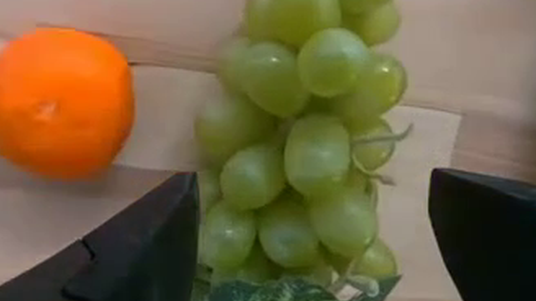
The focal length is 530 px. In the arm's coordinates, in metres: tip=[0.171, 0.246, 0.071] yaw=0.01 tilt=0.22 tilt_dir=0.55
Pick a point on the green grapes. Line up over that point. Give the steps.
Green grapes: at (308, 134)
Where the gripper would land: (270, 121)
Offset right in the image ~ 0.009 m
Offset up in the image ~ 0.000 m
Image right, in the arm's axes = (cos(yaw), sin(yaw)) = (cos(0.01), sin(0.01)) = (1.000, 0.010)
Image up, in the arm's axes = (-sin(yaw), cos(yaw)) = (-0.010, 1.000)
Move = offset right * image right + offset up * image up = 0.009 * (1.000, 0.010) + 0.000 * (-0.010, 1.000) = (0.009, 0.000) m
Goal = tip + move = (0.171, 0.246) + (0.009, 0.000) = (0.180, 0.246) m
Length of the move = sqrt(0.009**2 + 0.000**2) = 0.009 m
Lined up before the move (within 0.02 m)? 0.009 < 0.02, so yes
